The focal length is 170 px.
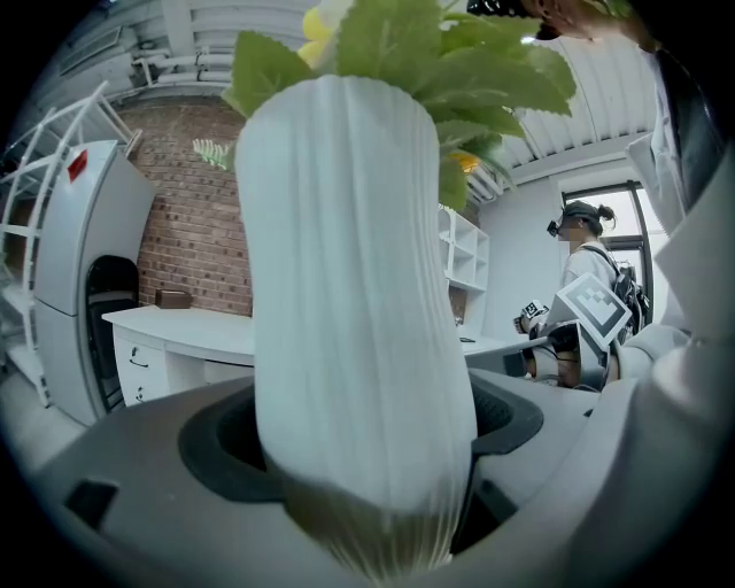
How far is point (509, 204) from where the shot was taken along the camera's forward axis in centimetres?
167.8

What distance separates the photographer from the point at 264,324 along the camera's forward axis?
0.061 metres

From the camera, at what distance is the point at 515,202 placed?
5.283ft

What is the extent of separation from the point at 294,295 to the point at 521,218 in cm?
250.0

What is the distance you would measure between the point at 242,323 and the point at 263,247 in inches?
43.33

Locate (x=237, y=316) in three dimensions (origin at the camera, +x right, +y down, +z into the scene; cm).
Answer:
(-87.1, 15.8, 98.7)

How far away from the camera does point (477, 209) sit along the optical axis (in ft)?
6.829

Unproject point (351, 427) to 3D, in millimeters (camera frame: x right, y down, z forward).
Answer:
(-6, 47, 51)

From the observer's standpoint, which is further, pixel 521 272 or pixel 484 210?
pixel 484 210

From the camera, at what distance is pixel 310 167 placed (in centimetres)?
5.4

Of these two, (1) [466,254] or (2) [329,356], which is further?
(1) [466,254]

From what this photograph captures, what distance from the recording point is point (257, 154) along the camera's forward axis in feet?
0.177

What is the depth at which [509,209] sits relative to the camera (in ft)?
5.503

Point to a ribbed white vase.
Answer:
[349,322]

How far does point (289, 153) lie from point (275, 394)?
0.092 metres

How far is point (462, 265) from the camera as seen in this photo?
161.8 cm
